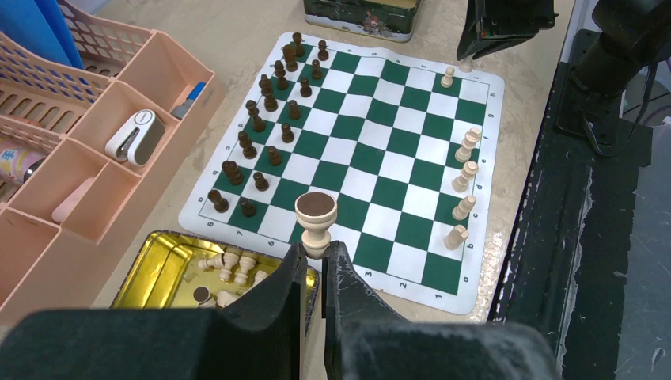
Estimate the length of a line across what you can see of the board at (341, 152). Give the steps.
Physical span ~ 33.4 cm
Edge pixels: (233, 119), (489, 199)
Span in the image = sqrt((489 - 233)**2 + (199 - 119)**2) = 268 px
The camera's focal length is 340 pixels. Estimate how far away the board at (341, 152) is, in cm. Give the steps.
Distance = focal length * physical span / span in the image = 340 * 33.4 / 268 = 42.4 cm
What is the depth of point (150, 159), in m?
0.391
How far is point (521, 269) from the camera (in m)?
0.353
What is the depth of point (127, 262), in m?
0.366
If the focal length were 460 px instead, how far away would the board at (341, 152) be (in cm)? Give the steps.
Distance = focal length * physical span / span in the image = 460 * 33.4 / 268 = 57.3 cm
